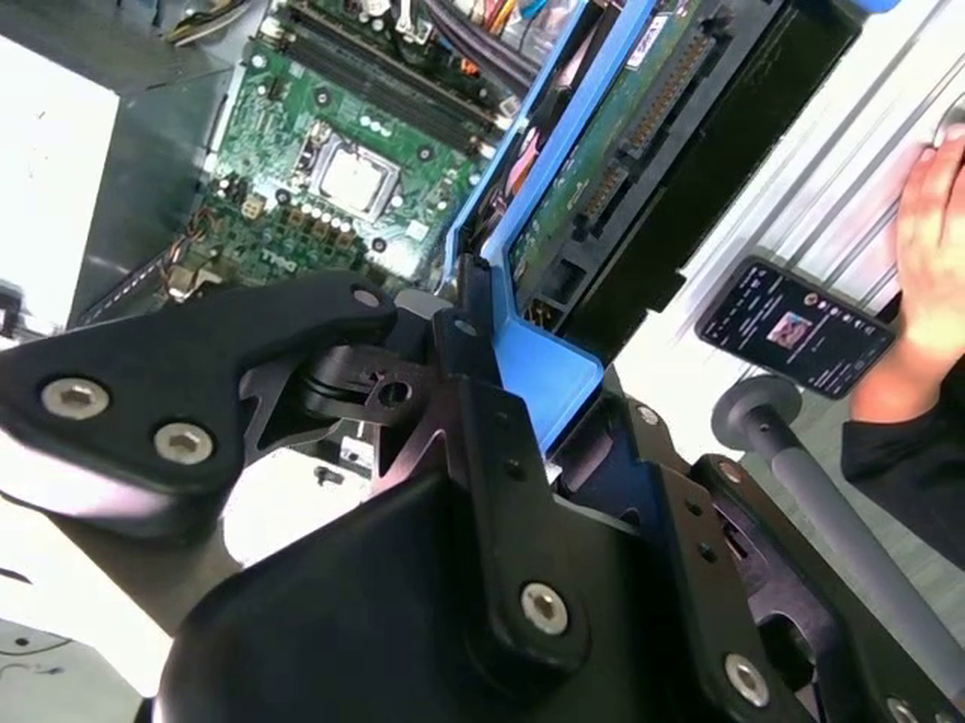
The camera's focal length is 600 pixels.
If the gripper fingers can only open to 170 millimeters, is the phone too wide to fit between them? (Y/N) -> N
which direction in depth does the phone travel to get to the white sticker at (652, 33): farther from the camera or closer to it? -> closer
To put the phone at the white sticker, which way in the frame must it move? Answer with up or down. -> up
